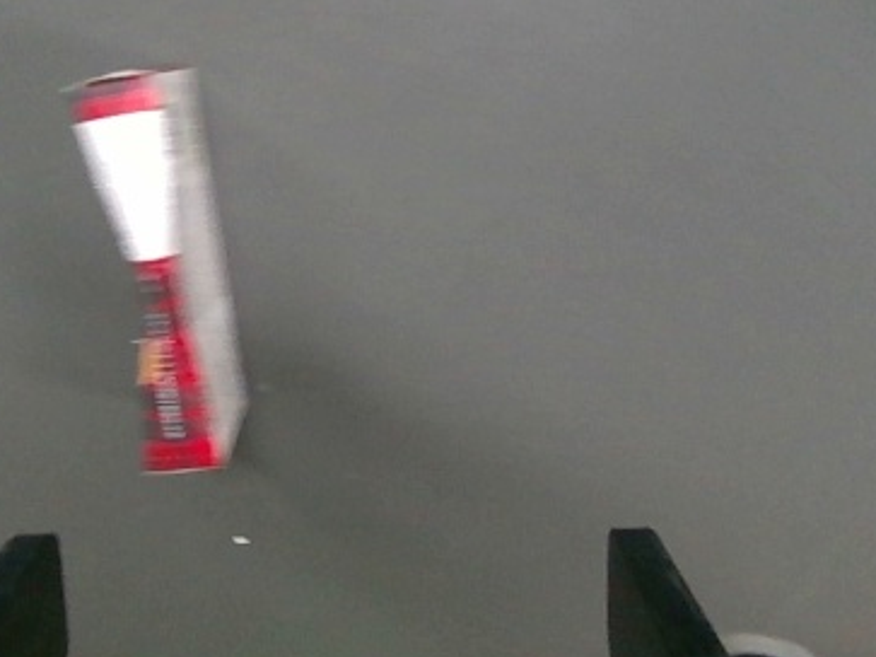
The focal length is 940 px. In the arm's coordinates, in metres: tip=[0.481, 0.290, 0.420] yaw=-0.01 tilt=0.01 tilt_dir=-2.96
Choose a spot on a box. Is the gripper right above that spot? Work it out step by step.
Box: pixel (136, 117)
Spot straight below the gripper: (382, 209)
Error right in the image ≈ -0.119 m
Error up in the image ≈ 0.062 m
Image right, in the arm's axes = (cos(yaw), sin(yaw)) = (cos(-0.01), sin(-0.01)) = (1.000, -0.010)
Image up, in the arm's axes = (-sin(yaw), cos(yaw)) = (0.010, 1.000)
Move = error right × image right + error up × image up = -0.119 × (1.000, -0.010) + 0.062 × (0.010, 1.000) = (-0.118, 0.063) m
New position = tip + move = (0.481, 0.290) + (-0.118, 0.063) = (0.363, 0.353) m
Distance to move = √((-0.118)² + 0.063²) = 0.134 m
Lined up (within 0.02 m)? 0.134 ≥ 0.02, so no
